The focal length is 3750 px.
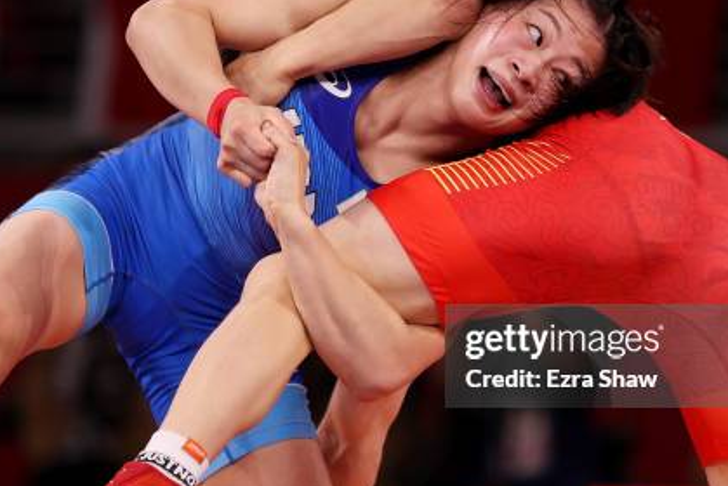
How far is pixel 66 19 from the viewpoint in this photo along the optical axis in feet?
54.9

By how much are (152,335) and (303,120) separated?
0.56 m

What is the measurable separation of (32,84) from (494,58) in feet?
32.4

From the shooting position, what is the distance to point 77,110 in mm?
15729

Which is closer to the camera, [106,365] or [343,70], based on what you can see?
[343,70]

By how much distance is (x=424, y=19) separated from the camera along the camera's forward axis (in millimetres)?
6758

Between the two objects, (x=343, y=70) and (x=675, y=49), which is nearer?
(x=343, y=70)

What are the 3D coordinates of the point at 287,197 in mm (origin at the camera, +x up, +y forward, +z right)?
(76, 6230, -127)

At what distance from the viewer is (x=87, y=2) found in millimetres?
15791

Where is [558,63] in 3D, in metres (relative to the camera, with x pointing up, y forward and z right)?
(0.32, 6.65, 0.34)

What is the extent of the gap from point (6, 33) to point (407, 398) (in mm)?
4285

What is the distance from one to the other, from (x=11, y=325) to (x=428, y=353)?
72cm

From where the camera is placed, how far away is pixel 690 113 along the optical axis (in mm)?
13668

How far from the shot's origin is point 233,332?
612 centimetres

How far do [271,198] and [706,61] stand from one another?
25.5 feet

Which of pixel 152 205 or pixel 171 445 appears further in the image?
pixel 152 205

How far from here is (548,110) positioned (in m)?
6.77

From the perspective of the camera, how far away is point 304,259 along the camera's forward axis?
612cm

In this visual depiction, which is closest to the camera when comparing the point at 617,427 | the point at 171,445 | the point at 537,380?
the point at 171,445

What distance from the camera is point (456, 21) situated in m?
6.80

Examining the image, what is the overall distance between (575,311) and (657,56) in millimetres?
556

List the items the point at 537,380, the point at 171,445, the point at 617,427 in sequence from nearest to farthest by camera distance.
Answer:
the point at 171,445, the point at 537,380, the point at 617,427

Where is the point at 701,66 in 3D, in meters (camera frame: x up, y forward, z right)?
(0.65, 13.83, 1.24)
